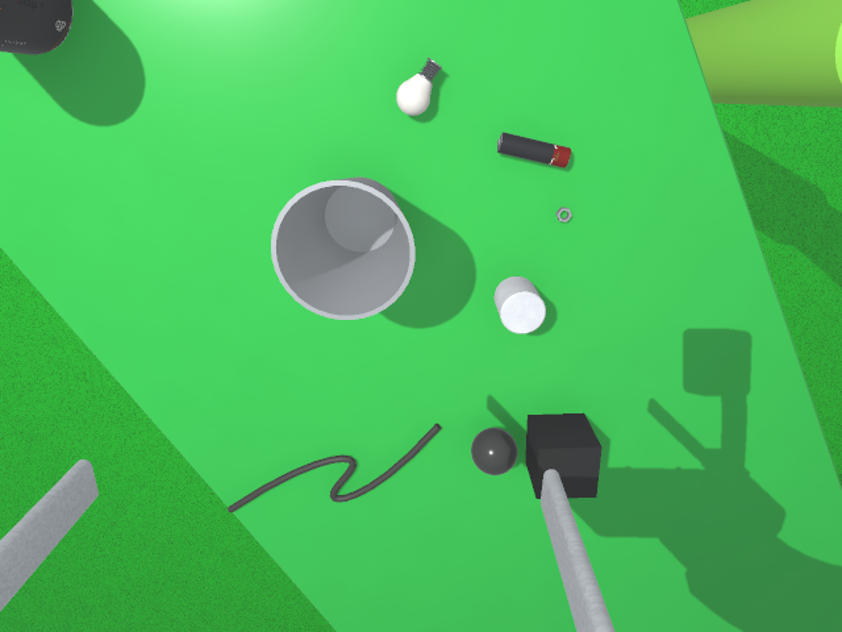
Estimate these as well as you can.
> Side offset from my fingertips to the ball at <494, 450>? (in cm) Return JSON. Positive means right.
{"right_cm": 8.2}
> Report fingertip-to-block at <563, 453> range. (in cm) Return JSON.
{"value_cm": 33.8}
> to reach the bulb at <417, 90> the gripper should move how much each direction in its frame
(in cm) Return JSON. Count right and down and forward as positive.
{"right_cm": 2.0, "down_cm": -9.6, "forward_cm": 27.8}
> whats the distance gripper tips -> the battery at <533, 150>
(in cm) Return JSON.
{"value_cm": 31.0}
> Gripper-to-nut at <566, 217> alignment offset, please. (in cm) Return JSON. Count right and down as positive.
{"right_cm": 13.1, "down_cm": -0.8}
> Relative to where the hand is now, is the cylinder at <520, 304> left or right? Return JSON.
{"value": "right"}
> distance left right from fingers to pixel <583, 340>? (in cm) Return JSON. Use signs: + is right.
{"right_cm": 15.6}
